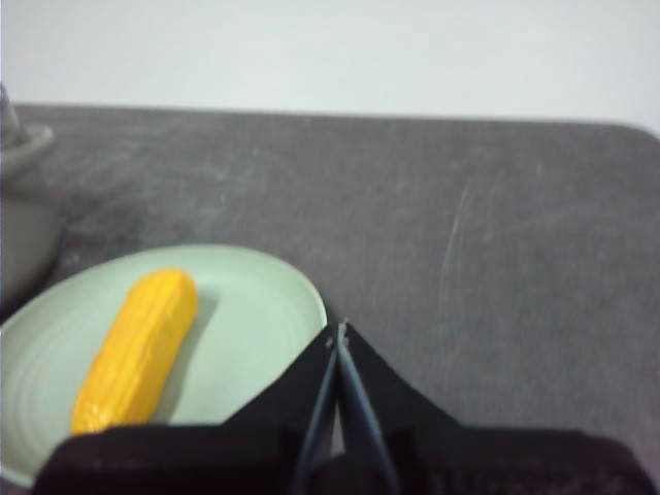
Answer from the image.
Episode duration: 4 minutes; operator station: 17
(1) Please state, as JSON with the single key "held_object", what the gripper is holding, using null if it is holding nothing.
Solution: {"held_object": null}
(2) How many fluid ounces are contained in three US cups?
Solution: Three US cups contain 24 US fluid ounces.
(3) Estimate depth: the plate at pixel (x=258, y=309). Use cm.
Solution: 33.0cm
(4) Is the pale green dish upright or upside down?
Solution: Upright
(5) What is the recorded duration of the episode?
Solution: The recorded duration of the episode is 4 minutes.
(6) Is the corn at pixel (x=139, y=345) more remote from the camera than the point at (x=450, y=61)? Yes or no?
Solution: No
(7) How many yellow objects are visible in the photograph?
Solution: One yellow object
